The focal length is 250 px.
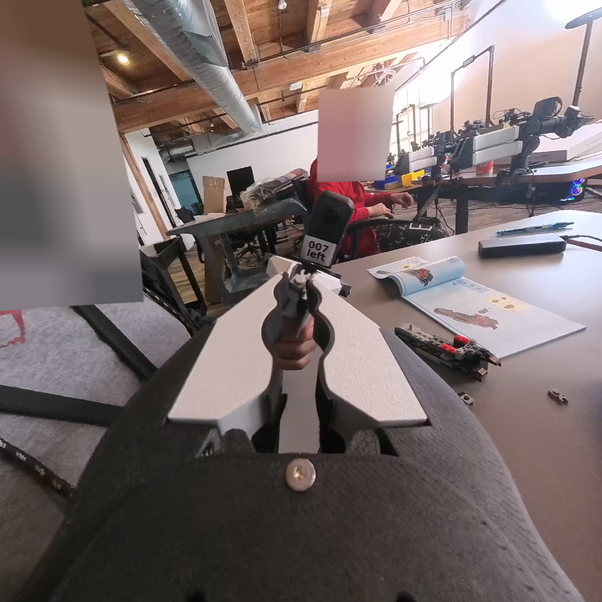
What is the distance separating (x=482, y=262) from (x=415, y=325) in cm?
25.8

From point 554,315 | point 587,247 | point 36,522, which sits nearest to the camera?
point 36,522

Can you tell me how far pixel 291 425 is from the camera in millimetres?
286

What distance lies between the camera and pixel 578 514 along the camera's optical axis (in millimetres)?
170

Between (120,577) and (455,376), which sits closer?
(120,577)

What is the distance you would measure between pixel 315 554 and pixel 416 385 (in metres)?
0.049

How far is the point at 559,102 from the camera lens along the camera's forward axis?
101.5cm

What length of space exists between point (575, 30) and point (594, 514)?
556.6 cm

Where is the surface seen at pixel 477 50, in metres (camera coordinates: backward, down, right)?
(-4.484, -4.439, 3.137)

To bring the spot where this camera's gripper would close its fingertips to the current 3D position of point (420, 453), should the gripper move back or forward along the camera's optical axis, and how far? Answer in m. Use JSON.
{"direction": "back", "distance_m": 0.095}

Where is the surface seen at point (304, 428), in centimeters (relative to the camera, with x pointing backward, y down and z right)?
(-27.8, 14.1, 0.4)

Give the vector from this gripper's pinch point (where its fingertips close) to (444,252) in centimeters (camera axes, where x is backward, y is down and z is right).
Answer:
(-45.6, -10.3, 34.6)

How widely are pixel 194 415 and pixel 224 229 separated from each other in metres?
2.023

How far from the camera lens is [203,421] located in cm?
6.3

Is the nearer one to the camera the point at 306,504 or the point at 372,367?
the point at 306,504

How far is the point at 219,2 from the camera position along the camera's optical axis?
3463 millimetres

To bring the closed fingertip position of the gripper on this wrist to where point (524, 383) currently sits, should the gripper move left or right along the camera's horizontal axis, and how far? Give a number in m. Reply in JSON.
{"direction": "right", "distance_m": 0.234}

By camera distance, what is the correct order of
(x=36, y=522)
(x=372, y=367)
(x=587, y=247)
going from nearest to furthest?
(x=372, y=367) < (x=36, y=522) < (x=587, y=247)

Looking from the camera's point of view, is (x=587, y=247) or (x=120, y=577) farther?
(x=587, y=247)

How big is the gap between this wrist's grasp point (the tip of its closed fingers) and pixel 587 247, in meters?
0.628

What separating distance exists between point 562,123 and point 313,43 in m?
4.789

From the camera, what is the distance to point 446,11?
4545 millimetres

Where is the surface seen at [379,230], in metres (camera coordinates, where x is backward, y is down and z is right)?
(-1.346, -0.377, 0.420)

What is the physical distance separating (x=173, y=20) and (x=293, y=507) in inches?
135.49

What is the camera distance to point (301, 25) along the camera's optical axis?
14.566ft

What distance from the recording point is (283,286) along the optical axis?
129mm

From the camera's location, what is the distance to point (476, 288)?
0.436 m
